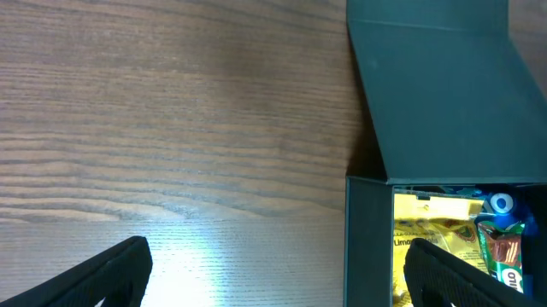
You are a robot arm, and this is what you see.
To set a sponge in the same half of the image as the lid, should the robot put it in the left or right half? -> right
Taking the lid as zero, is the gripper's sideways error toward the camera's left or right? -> left
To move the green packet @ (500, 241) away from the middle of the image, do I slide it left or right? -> right
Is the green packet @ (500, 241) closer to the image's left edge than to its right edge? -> no
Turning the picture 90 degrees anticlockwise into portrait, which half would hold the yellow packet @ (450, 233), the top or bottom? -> top
